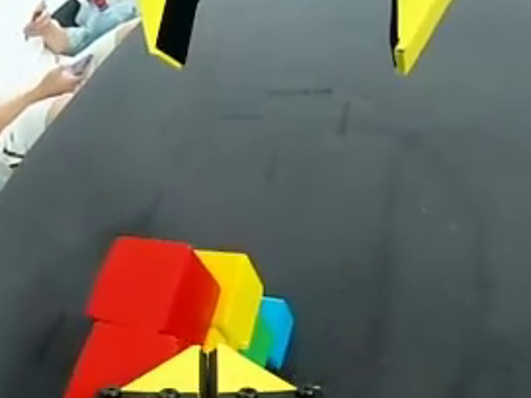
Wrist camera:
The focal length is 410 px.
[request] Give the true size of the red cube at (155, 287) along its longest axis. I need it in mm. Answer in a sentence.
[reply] The object referred to as the red cube at (155, 287) is roughly 40 millimeters long.
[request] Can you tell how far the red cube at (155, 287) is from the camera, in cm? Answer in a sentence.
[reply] The red cube at (155, 287) lies at roughly 12.2 centimeters from the camera.
